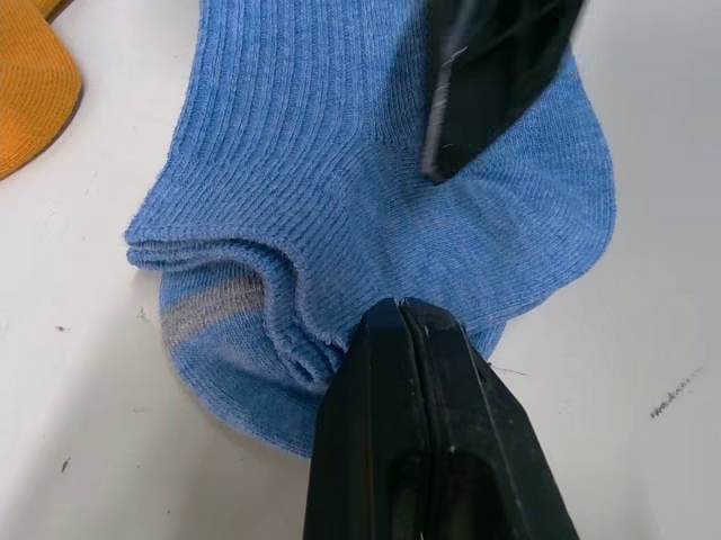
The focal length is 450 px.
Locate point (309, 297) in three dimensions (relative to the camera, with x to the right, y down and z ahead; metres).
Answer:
(-0.010, 0.005, 0.084)

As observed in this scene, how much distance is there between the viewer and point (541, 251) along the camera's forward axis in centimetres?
10.2

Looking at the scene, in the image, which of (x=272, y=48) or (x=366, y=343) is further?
(x=272, y=48)

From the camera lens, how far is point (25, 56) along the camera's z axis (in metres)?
0.127

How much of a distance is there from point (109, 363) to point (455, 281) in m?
0.081

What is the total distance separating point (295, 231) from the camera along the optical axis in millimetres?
88

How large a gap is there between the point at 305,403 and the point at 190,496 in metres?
0.033

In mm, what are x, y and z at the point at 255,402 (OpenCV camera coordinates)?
(-21, 26, 86)

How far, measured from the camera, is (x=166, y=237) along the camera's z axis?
0.295 feet

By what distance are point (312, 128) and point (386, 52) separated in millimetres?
32

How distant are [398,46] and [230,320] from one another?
84 mm

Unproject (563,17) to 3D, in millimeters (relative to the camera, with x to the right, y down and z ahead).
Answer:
(36, -45, 78)

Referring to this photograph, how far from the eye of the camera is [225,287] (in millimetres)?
89

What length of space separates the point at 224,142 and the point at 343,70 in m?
0.037

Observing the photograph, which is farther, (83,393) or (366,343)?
(83,393)

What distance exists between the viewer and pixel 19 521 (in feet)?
0.281

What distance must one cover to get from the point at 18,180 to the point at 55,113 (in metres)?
0.021

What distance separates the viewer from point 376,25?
118mm

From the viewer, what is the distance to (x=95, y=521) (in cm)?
8.8

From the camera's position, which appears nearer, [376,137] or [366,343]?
[366,343]

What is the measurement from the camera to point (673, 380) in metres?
0.102
